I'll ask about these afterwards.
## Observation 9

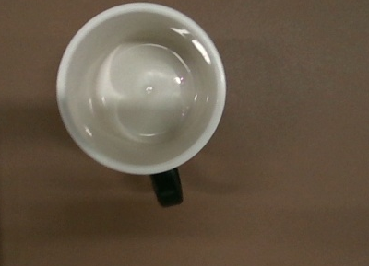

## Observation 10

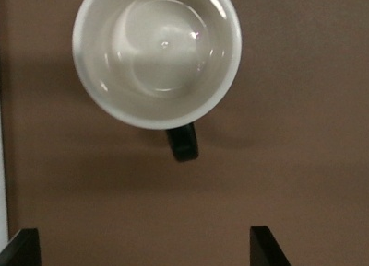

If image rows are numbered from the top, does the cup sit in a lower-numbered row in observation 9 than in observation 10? no
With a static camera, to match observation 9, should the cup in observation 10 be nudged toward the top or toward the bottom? toward the bottom
